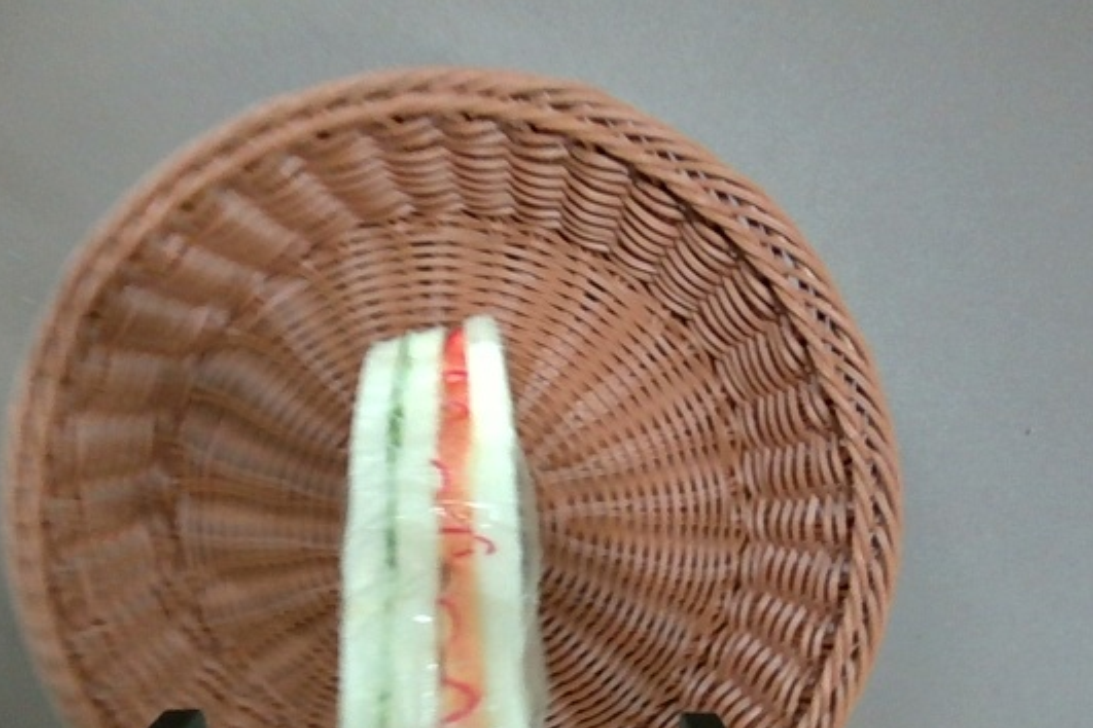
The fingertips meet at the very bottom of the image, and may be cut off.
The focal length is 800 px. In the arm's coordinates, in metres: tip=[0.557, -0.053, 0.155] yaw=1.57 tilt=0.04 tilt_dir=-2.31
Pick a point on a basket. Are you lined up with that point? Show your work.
Basket: at (700, 412)
Going straight down, the gripper lands at: (462, 661)
Gap right in the image ≈ 0.079 m
Gap up in the image ≈ 0.055 m
Image right, in the arm's axes = (cos(yaw), sin(yaw)) = (cos(1.57), sin(1.57)) = (0.001, 1.000)
Image up, in the arm's axes = (-sin(yaw), cos(yaw)) = (-1.000, 0.001)
Move = gap right * image right + gap up * image up = 0.079 * (0.001, 1.000) + 0.055 * (-1.000, 0.001) = (-0.055, 0.079) m
Goal = tip + move = (0.557, -0.053) + (-0.055, 0.079) = (0.502, 0.026) m
Length of the move = sqrt((-0.055)^2 + 0.079^2) = 0.096 m
Lined up (within 0.02 m)? 0.096 >= 0.02, so no
